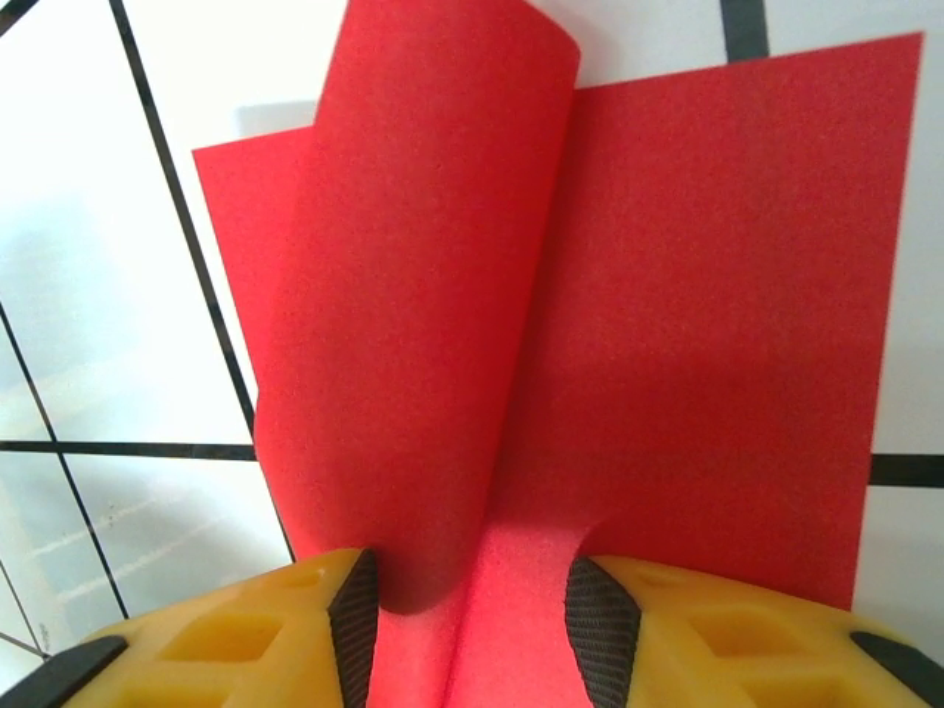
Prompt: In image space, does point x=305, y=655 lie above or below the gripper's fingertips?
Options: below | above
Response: below

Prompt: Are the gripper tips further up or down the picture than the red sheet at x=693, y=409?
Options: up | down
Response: down

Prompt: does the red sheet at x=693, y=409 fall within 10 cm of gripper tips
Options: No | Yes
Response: Yes

